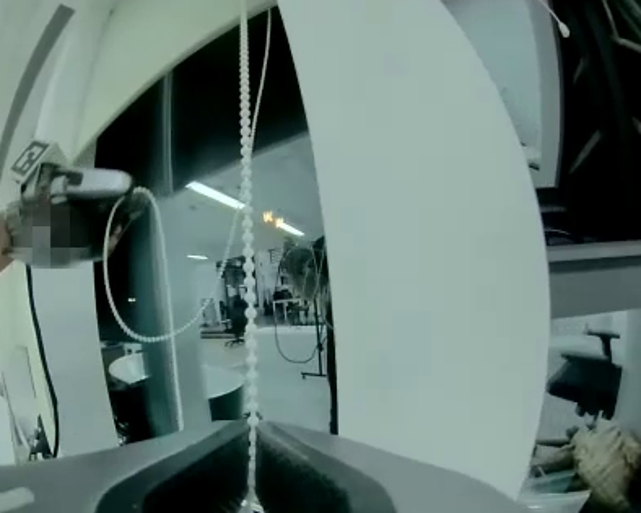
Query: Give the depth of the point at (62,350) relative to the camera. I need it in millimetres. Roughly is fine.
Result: 379 millimetres.
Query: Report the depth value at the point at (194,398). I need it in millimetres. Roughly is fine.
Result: 767 millimetres.
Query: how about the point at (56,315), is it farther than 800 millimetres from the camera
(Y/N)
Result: N.
